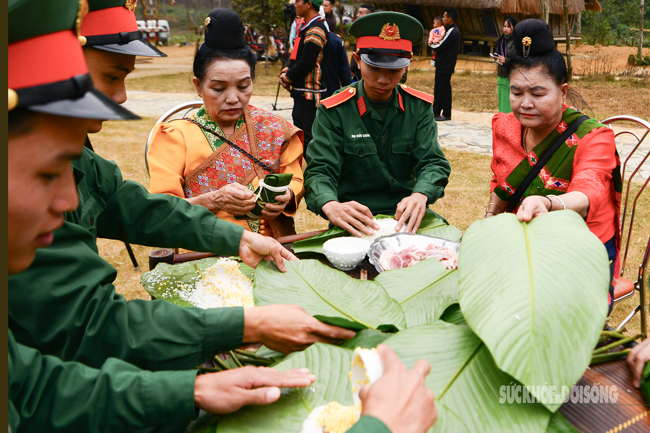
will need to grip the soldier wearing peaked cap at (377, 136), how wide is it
Approx. 0.5 m.
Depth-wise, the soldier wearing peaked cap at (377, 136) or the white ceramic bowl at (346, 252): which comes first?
The white ceramic bowl.
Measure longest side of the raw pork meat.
Approx. 0.2 m.
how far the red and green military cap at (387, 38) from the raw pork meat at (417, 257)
Approx. 1.0 m.
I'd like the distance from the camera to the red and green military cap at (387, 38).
Approx. 2.3 m.
